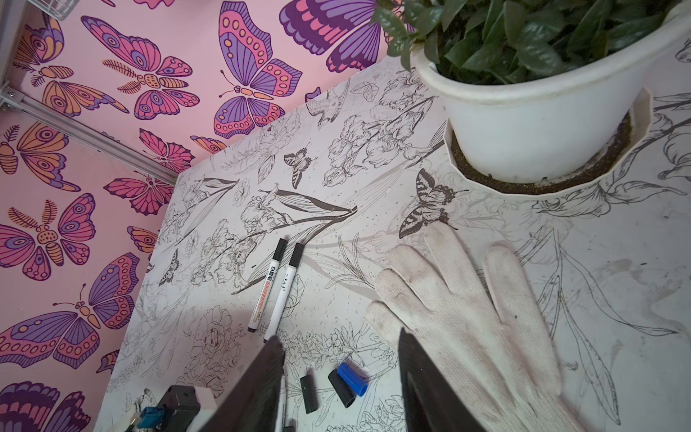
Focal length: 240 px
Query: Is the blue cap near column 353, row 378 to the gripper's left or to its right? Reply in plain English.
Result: Relative to my fingers, the blue cap near column 353, row 378 is on my right.
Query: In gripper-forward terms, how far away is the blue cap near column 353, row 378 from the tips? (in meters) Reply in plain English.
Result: For the fingertips to be even with the blue cap near column 353, row 378, the arm must advance 0.096 m.
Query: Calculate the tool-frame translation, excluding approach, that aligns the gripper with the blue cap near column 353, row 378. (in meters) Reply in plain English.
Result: The alignment correction needed for the blue cap near column 353, row 378 in the gripper's frame is 0.013 m right and 0.177 m down.
